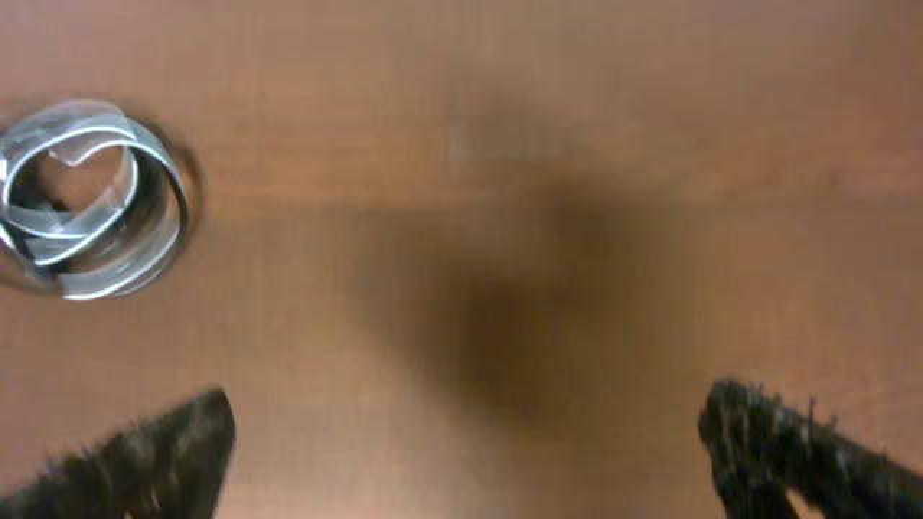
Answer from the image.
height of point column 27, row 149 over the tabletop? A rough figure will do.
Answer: 25 millimeters.
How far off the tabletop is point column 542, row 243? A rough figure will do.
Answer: 0 millimeters.
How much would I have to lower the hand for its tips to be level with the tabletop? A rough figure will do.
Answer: 161 millimeters.
